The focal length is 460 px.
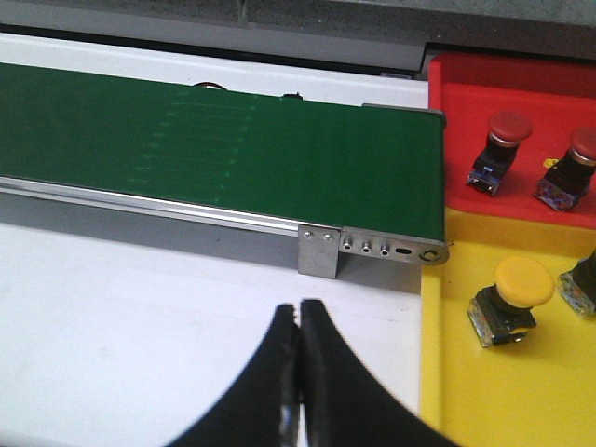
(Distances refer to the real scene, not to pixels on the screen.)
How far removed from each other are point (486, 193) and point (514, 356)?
16.4 centimetres

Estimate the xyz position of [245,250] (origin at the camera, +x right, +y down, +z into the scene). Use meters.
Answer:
(-0.046, 0.035, 0.420)

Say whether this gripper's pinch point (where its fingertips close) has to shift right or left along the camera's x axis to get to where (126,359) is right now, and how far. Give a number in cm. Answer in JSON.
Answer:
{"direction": "left", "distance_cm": 13.2}

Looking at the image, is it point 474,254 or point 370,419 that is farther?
point 474,254

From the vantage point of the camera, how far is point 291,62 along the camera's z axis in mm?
608

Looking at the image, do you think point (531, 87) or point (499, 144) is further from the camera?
point (531, 87)

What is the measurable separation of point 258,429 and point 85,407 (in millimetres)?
324

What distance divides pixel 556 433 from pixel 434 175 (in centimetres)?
20.2

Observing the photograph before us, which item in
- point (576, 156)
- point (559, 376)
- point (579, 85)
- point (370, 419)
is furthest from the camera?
point (579, 85)

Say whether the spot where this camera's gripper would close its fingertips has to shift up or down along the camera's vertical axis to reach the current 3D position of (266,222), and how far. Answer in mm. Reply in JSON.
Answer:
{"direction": "up", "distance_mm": 25}

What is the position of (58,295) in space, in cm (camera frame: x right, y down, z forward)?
(-20.0, 7.0, 39.1)

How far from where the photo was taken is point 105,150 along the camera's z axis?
40.1 centimetres

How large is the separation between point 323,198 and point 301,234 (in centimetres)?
3.4

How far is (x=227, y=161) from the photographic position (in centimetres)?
39.2

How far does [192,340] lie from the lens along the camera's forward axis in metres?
0.364

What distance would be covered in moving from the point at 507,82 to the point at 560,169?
0.605 ft

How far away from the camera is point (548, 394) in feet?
1.087

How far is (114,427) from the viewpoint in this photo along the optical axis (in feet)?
1.060

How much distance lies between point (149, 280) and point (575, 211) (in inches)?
15.54

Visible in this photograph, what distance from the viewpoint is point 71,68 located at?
0.605 m

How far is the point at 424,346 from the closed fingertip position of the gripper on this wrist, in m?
0.244

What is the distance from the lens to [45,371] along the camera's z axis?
0.349 m

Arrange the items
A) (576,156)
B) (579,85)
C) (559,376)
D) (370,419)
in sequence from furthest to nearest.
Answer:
(579,85) > (576,156) > (559,376) > (370,419)

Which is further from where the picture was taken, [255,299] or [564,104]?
[564,104]

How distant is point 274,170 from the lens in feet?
1.262

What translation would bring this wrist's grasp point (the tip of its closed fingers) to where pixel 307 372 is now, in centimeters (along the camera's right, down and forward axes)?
(-0.1, -0.1, -2.8)

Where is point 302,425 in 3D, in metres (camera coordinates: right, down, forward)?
(0.004, 0.126, 0.275)
